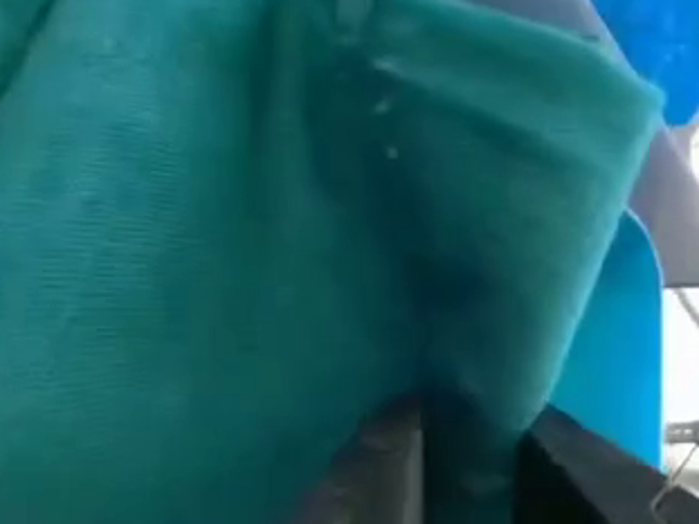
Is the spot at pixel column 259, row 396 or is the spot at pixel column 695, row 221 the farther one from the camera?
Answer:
The spot at pixel column 695, row 221
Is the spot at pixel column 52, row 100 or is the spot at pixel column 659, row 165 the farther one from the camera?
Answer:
The spot at pixel column 659, row 165
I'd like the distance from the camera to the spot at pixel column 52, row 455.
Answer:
4.0 in
